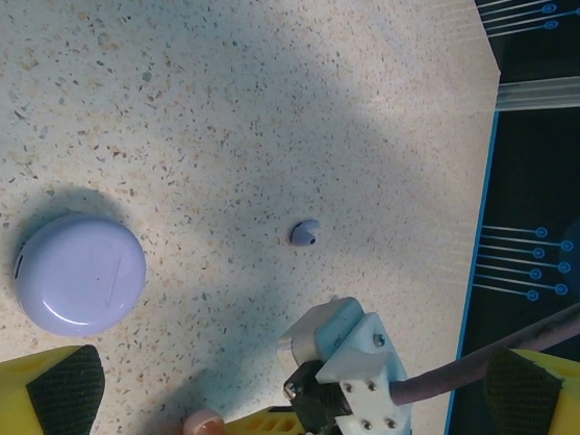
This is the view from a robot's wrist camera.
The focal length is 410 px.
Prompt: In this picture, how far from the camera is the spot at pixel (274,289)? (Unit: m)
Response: Maybe 0.276 m.

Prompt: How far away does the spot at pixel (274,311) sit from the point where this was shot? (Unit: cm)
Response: The camera is 27.9 cm from the spot at pixel (274,311).

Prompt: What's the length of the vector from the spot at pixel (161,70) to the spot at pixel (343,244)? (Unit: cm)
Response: About 20.6 cm apart.

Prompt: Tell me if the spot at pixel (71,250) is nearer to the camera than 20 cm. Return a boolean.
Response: True

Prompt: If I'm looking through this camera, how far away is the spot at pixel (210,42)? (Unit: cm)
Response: 21.6 cm, roughly.

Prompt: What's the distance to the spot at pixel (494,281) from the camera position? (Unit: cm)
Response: About 72.3 cm.

